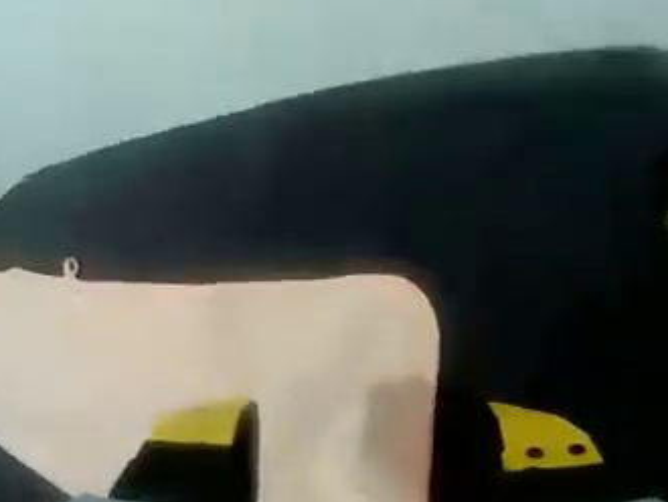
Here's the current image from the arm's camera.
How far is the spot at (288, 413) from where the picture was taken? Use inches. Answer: 7.6 in.
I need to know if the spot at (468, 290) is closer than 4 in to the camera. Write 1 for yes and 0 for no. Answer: 0
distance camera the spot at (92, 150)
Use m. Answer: 0.649 m.
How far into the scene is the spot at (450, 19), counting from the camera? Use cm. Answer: 37.6 cm.
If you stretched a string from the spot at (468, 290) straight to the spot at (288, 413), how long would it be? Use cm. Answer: 10.9 cm.
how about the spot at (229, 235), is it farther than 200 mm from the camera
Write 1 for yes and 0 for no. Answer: 1
